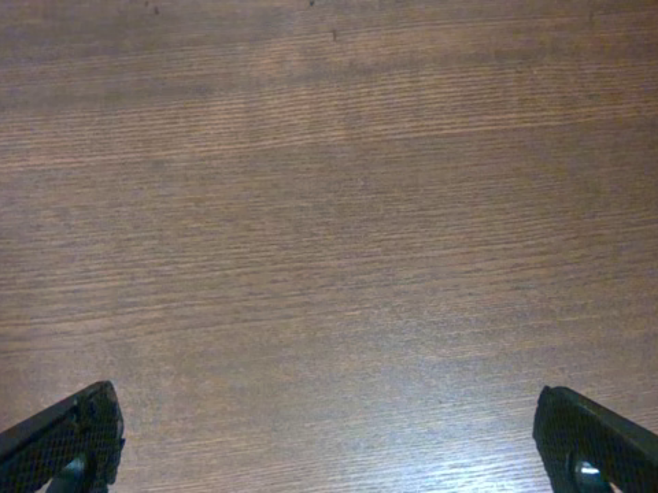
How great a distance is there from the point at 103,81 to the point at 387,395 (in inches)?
10.13

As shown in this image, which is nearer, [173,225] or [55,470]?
[55,470]

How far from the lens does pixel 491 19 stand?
29.5 centimetres

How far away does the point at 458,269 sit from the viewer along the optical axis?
281 millimetres

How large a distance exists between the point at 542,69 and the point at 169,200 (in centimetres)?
25.8

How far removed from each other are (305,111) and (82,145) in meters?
0.14

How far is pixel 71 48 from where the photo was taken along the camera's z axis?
268 millimetres

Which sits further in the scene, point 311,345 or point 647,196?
point 647,196

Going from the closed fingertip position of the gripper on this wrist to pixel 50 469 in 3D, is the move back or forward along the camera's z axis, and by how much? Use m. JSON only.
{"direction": "back", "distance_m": 0.023}

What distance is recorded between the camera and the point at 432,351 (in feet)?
0.91

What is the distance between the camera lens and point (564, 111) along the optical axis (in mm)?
296

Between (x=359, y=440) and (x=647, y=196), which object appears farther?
(x=647, y=196)

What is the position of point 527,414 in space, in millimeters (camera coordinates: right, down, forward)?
(125, 106, 279)

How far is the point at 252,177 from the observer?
273mm

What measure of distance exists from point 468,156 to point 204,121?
0.17m

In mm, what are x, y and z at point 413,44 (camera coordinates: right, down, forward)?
(55, -132, 289)

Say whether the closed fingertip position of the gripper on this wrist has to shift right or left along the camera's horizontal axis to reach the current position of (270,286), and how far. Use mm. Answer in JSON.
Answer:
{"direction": "left", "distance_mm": 36}

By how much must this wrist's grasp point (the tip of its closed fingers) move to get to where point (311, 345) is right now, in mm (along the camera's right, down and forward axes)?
(-11, 26, 175)

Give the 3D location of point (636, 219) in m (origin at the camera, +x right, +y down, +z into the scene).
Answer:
(0.208, -0.018, 0.295)

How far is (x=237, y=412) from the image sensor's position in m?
0.26

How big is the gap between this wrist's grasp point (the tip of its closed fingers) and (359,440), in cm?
19.3

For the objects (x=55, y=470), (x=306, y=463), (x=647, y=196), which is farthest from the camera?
(x=647, y=196)

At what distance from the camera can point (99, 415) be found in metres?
0.09

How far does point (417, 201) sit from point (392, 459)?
159mm

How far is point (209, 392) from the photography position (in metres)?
0.26

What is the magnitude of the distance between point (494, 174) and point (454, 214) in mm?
38

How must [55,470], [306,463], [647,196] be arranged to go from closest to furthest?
[55,470] < [306,463] < [647,196]
